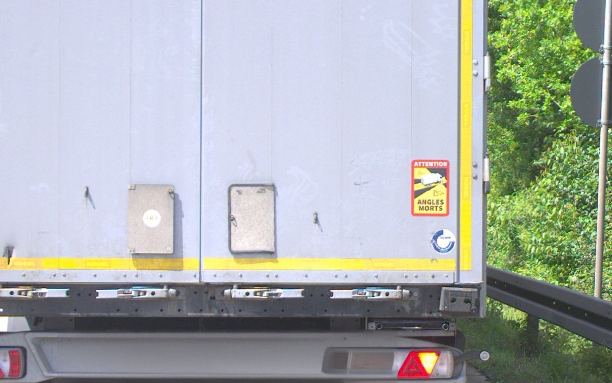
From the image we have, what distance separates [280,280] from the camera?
7.46 m

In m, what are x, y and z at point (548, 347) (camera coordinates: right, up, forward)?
(2.12, -1.35, 14.80)

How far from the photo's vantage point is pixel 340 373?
7806 mm

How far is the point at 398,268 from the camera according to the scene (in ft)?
24.6

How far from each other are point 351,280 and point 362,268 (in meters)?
0.07

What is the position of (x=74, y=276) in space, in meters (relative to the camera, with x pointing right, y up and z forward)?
(-1.01, -0.37, 7.45)

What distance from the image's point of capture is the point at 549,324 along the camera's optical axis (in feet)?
48.9

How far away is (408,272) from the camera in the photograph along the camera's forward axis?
749cm

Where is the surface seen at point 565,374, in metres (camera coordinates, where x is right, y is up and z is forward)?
(2.00, -1.40, 13.05)

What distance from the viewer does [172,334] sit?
460 inches

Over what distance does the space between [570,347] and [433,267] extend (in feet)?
25.1

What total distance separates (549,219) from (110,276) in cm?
2149

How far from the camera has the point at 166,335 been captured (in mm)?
11180

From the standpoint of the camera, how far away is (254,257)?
7729 millimetres

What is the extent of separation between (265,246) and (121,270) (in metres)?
0.71

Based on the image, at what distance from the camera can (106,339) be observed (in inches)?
358
